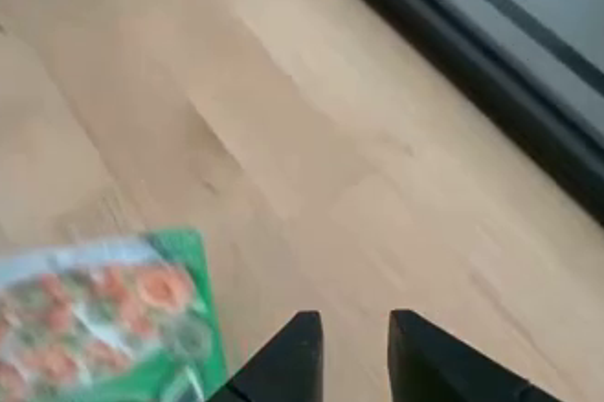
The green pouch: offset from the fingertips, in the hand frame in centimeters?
6.9cm left, 2.8cm down and 4.4cm forward
